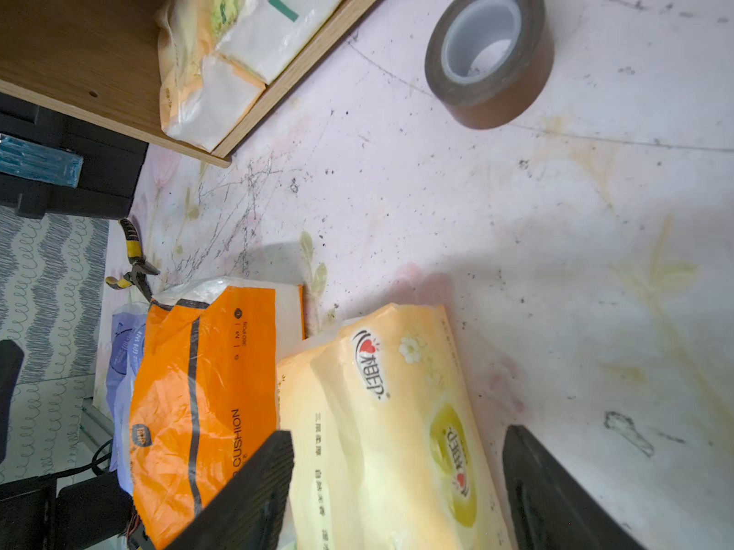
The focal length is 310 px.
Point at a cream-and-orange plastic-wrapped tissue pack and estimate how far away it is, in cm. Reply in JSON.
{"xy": [392, 486], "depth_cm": 11.6}
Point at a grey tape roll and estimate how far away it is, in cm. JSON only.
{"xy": [486, 98], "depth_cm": 13.9}
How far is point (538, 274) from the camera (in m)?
0.143
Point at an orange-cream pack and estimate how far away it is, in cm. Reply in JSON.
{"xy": [223, 327], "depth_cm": 18.2}
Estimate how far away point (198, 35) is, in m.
0.225
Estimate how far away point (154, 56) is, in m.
0.283
